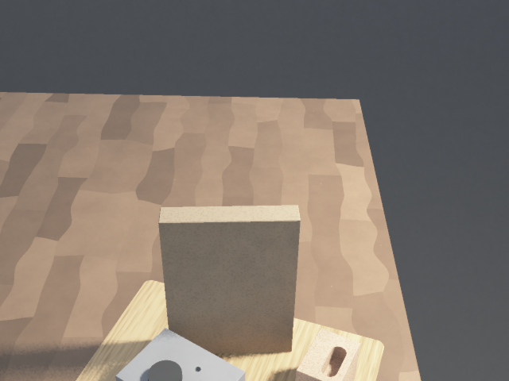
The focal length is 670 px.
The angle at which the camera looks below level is 36 deg.
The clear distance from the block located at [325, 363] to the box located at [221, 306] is 3.6 cm.
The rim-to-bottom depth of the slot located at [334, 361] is 2.2 cm.
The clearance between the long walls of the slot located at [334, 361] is 1.9 cm.
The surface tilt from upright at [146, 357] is 90 deg.
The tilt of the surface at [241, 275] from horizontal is 90 deg.
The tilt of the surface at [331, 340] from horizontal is 0 deg.
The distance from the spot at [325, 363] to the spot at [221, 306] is 14.0 cm.
